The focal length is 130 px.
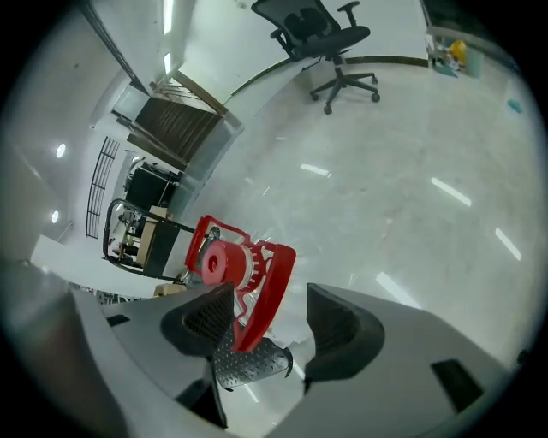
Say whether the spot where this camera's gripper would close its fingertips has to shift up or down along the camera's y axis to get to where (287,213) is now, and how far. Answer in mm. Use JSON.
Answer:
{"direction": "up", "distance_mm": 109}

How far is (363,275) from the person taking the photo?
1.521 feet

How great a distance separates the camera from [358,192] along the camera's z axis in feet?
1.837

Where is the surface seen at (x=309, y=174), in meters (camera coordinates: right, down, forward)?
(0.240, -0.296, 0.757)

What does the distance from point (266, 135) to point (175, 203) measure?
1.643 m

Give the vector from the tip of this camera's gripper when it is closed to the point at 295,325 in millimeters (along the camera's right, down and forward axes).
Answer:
(139, 485, 460)

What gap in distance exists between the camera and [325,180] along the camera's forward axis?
2.234 ft

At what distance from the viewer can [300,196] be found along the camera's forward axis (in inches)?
29.74

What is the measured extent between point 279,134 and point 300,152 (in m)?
0.385

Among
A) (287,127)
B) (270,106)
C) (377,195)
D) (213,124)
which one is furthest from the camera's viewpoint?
(213,124)

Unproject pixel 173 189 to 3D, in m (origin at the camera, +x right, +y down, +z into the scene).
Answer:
(-1.947, -0.667, 2.202)

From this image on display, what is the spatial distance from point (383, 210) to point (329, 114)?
851mm

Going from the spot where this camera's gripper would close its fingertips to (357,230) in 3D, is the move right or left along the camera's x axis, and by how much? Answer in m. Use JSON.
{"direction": "right", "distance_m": 0.403}

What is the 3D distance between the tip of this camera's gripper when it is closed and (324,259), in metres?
0.562

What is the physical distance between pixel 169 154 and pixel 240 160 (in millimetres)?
2082

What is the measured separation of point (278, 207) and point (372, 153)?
0.639m

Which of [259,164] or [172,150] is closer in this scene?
[259,164]

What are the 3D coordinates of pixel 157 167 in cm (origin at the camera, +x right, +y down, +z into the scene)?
(-227.9, -111.6, 199.1)

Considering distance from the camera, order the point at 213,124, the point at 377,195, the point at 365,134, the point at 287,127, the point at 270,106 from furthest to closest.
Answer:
the point at 213,124, the point at 287,127, the point at 270,106, the point at 365,134, the point at 377,195

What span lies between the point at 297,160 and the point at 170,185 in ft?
7.649

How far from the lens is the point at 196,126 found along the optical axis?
7.237ft

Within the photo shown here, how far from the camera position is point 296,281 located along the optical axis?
2.092 ft

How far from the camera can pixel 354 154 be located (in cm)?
60.6

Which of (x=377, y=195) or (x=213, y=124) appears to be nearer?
(x=377, y=195)

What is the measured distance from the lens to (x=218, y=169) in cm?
100.4

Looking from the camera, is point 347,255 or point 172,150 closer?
point 347,255

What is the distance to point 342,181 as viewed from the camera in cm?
62.2
